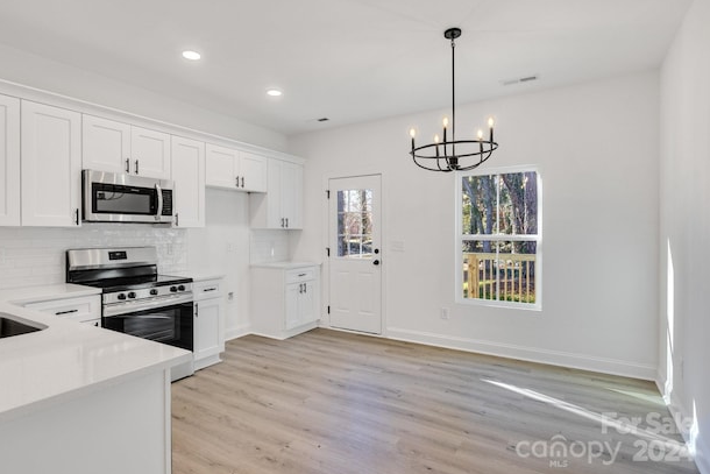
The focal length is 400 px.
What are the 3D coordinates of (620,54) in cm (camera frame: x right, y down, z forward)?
(215, -148, 324)

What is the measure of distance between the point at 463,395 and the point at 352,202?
282 centimetres

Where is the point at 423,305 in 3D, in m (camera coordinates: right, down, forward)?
(0.81, 0.82, 4.76)

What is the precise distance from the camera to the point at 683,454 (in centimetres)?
246

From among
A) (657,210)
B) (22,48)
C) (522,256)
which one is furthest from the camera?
(522,256)

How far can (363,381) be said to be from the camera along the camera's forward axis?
11.8 ft

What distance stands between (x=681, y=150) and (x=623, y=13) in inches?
40.1

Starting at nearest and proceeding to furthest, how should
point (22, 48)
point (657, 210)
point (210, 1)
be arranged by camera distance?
point (210, 1) → point (22, 48) → point (657, 210)

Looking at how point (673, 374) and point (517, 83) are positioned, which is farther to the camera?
point (517, 83)

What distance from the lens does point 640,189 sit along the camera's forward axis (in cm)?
364

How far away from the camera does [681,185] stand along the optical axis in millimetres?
2771

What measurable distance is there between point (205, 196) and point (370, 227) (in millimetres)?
2043

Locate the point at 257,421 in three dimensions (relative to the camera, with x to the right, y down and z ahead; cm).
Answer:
(-70, 132, 285)

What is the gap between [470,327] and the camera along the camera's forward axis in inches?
176

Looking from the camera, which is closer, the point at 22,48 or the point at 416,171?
the point at 22,48

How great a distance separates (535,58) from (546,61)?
12 centimetres

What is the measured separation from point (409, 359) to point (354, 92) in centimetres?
282

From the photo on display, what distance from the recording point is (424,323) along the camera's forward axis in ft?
15.6

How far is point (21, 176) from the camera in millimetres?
2797

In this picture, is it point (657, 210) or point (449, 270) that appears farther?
point (449, 270)

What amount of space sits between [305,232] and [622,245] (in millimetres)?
3743

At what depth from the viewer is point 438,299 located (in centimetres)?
466

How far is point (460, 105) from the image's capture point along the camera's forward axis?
4.45 metres
